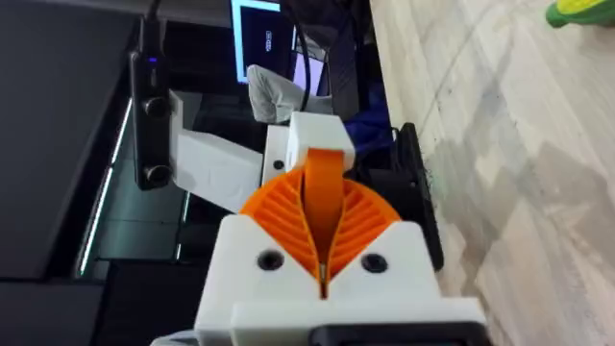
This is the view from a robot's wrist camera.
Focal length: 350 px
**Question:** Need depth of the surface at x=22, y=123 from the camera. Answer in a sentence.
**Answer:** Seen from the camera, the surface at x=22, y=123 lies at a depth of 243.5 centimeters.

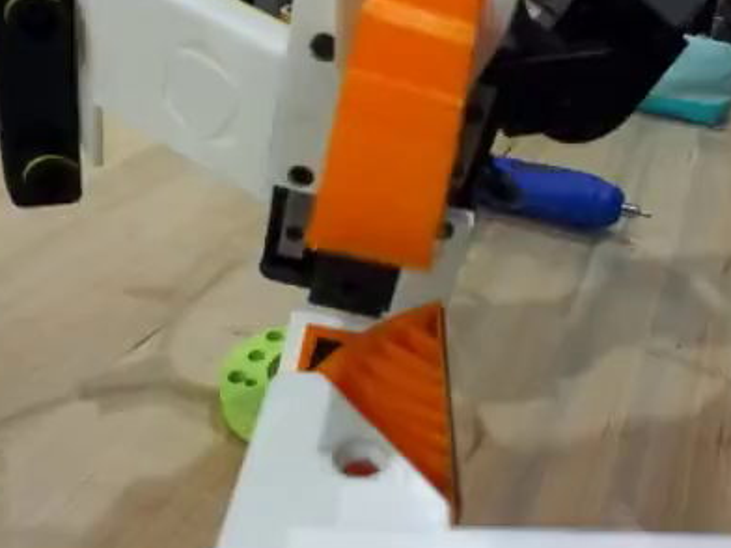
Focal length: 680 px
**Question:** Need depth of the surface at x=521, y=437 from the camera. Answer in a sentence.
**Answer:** Seen from the camera, the surface at x=521, y=437 lies at a depth of 36.1 centimeters.

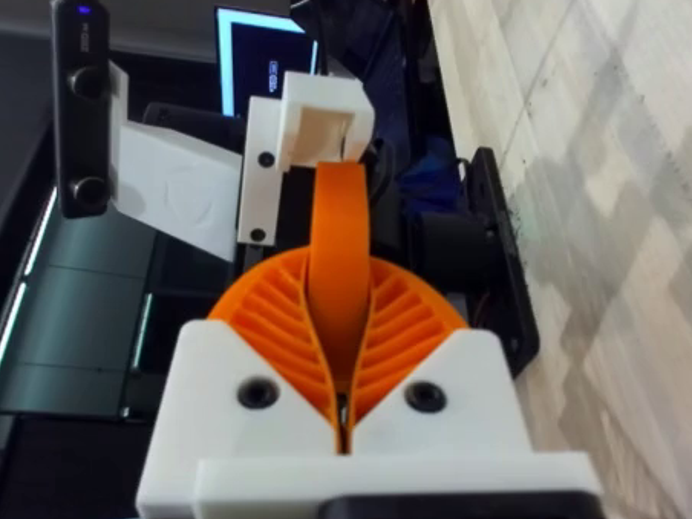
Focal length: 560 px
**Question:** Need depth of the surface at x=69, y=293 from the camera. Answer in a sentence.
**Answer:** Seen from the camera, the surface at x=69, y=293 lies at a depth of 386.8 centimeters.

